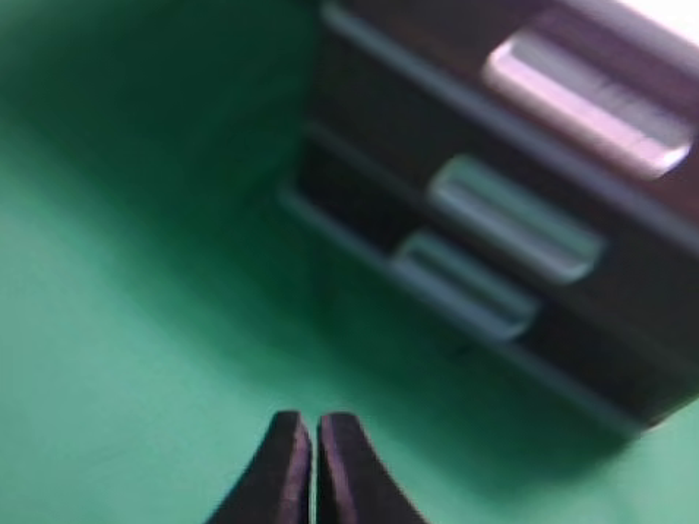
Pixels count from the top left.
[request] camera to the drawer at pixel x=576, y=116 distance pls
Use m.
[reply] 0.377 m from the camera.
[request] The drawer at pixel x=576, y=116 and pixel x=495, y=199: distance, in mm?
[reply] They're about 80 mm apart.
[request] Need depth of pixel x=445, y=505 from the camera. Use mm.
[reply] Around 472 mm.
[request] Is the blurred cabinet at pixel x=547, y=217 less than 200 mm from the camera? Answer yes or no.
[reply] No.
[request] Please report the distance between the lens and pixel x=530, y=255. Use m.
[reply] Close to 0.446 m.
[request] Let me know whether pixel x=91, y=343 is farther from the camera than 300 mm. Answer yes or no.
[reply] Yes.
